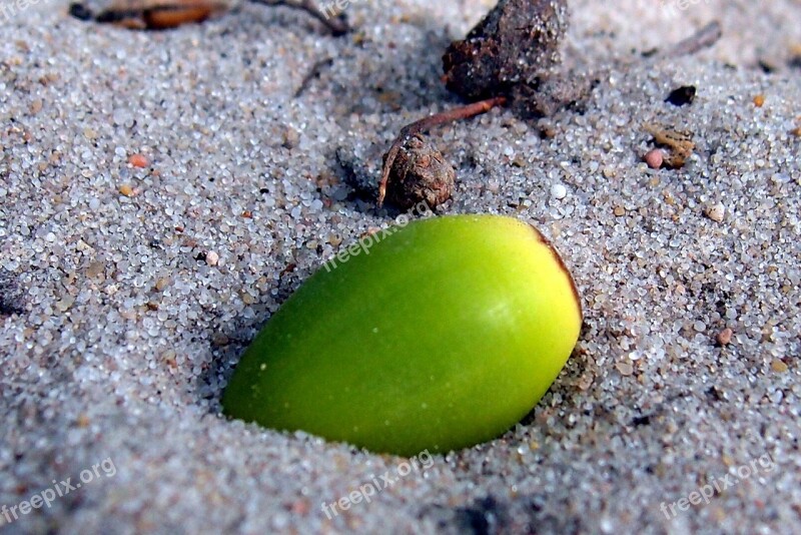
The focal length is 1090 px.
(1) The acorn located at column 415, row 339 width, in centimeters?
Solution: 1.3 cm
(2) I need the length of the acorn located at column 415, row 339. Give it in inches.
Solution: 0.9 in
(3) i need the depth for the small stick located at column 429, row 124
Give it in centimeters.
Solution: 8.5 cm
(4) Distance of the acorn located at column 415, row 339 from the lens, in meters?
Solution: 0.064 m
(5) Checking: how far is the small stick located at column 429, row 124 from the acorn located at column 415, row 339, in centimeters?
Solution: 2.6 cm
